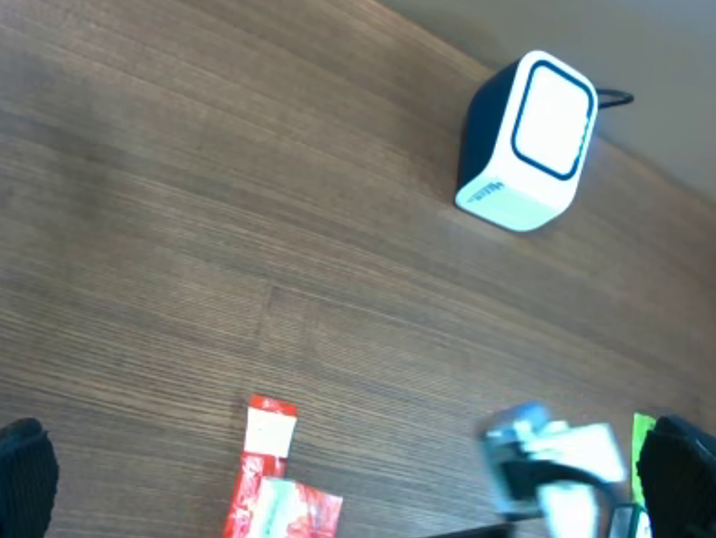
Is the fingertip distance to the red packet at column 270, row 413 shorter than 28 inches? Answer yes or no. Yes.
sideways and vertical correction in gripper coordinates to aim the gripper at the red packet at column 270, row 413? Left 2.0 inches / down 7.3 inches.
